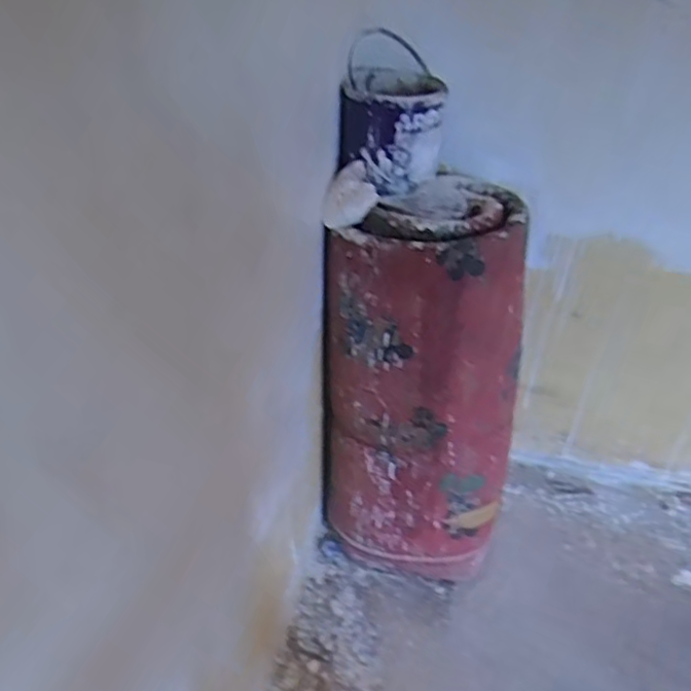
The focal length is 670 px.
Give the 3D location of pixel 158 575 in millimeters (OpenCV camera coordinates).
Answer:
(-601, 740, 2146)

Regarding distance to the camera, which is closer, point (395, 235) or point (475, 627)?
point (395, 235)

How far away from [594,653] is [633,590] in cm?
18.1

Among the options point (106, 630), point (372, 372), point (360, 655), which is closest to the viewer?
point (372, 372)

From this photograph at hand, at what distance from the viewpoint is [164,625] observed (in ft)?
6.983

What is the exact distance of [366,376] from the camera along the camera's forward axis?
49.11 inches

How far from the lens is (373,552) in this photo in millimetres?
1508

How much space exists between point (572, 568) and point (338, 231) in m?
0.996

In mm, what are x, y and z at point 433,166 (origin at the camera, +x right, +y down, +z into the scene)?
(161, -328, 1219)

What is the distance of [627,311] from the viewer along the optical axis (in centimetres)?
138.7

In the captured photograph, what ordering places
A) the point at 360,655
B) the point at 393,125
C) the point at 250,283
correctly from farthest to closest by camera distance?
the point at 250,283
the point at 360,655
the point at 393,125

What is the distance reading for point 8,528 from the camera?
2116mm

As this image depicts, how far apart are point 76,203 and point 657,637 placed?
1.741 meters

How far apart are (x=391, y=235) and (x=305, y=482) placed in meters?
0.984

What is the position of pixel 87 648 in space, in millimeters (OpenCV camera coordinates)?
(-811, 954, 2100)

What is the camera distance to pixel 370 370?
1.234 m

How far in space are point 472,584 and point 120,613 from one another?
3.927 feet

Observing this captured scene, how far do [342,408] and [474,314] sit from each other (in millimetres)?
342

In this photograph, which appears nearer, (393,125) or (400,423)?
(393,125)

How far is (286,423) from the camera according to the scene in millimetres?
2006

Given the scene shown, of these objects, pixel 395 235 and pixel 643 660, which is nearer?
pixel 395 235

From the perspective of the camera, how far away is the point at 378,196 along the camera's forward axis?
1.169 m

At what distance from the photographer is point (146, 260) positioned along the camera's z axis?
5.678 ft
